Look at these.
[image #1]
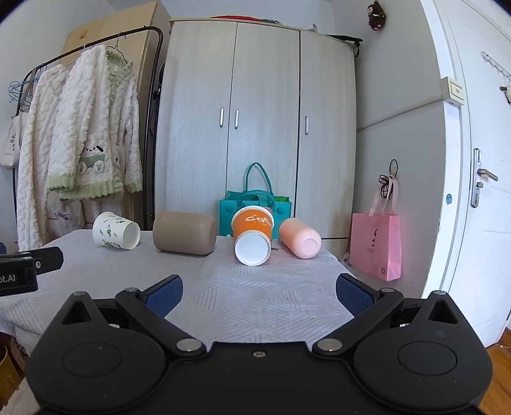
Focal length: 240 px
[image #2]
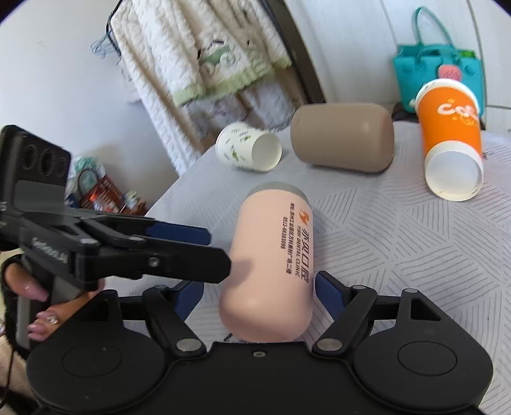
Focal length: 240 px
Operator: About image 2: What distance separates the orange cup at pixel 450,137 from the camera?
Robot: 140 millimetres
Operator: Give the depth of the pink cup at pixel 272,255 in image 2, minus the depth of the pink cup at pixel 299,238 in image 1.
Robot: -295 millimetres
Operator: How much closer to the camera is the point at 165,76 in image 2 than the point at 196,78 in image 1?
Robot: 383 millimetres
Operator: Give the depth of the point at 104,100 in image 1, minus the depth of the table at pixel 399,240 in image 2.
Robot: 513 millimetres
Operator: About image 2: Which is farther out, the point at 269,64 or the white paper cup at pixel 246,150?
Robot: the point at 269,64
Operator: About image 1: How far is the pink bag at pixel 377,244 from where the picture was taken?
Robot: 894 millimetres
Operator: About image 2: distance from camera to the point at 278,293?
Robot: 117 millimetres
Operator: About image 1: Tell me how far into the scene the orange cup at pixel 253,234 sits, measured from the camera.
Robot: 380 millimetres
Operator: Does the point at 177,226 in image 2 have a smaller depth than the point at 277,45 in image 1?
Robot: yep
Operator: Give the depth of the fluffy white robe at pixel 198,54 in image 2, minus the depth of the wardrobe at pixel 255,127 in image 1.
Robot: -497 millimetres
